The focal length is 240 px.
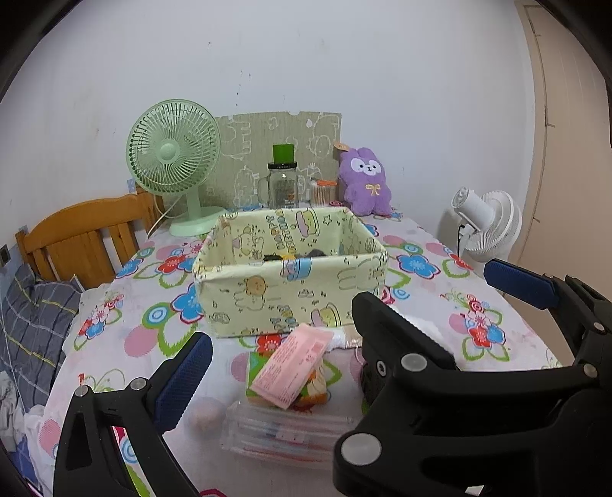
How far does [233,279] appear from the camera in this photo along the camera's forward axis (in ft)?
0.678

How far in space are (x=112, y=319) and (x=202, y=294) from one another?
8.44 inches

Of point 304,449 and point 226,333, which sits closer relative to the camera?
point 304,449

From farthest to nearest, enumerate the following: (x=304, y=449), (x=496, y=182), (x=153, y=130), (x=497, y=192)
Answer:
1. (x=496, y=182)
2. (x=497, y=192)
3. (x=153, y=130)
4. (x=304, y=449)

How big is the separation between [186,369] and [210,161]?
0.462 metres

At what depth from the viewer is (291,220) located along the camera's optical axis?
34.4 cm

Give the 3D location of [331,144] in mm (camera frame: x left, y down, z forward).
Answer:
(-67, -366, 634)

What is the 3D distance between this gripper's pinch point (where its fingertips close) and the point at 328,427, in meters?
0.091

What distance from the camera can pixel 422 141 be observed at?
2.166 ft

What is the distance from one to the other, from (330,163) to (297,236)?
0.417 m

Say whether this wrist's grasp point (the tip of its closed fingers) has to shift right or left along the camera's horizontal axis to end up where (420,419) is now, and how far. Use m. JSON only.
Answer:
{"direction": "right", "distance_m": 0.029}

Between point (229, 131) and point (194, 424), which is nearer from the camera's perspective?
point (194, 424)

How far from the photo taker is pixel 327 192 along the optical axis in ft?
2.061

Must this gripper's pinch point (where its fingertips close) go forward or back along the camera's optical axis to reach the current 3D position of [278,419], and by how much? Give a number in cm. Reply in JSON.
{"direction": "forward", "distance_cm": 2.7}

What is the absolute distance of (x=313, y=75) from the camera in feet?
1.670

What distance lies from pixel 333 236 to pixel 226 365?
242 millimetres

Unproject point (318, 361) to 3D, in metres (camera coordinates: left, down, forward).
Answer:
(-0.009, 0.088, 0.207)

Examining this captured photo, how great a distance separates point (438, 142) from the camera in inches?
26.25

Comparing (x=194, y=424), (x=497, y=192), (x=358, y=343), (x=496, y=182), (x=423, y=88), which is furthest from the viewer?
(x=496, y=182)

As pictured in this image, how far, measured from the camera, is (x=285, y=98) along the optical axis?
539 millimetres

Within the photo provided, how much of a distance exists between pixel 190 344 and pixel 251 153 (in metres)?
0.638

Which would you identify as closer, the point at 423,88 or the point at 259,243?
the point at 259,243

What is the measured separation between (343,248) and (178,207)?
0.553 meters

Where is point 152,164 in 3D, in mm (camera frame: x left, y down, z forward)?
(320, -210, 370)

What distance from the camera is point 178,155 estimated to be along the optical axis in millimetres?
376

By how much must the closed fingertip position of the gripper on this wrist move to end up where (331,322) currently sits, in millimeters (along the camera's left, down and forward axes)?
(-26, 27, 130)

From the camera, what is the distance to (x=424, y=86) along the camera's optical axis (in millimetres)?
548
